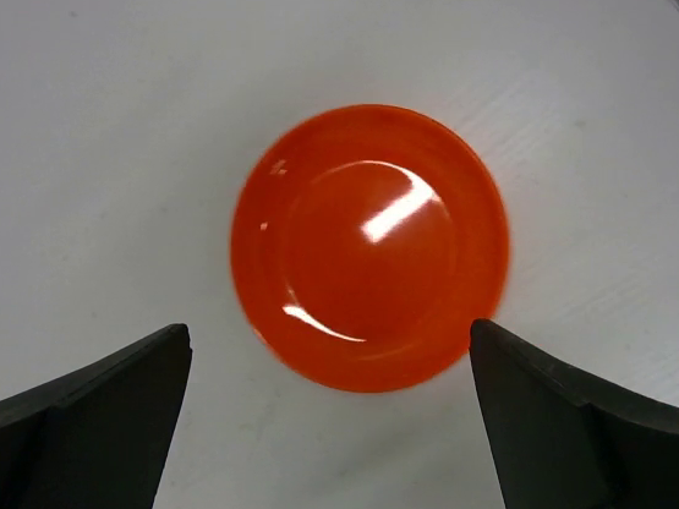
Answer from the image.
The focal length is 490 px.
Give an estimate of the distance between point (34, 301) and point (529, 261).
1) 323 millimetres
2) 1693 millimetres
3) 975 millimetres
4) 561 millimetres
1) 323 millimetres
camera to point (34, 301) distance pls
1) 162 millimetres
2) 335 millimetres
2) 335 millimetres
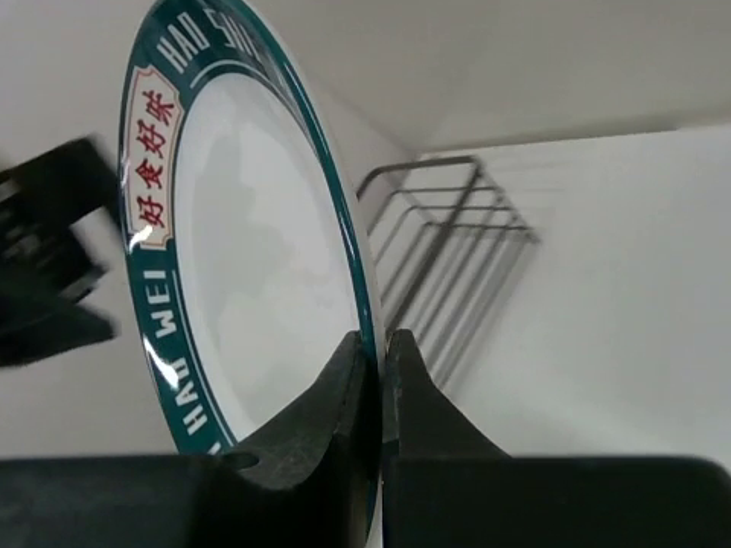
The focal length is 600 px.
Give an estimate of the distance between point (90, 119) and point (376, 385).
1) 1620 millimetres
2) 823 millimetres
2) 823 millimetres
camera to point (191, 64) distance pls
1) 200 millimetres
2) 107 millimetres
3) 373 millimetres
1) 200 millimetres
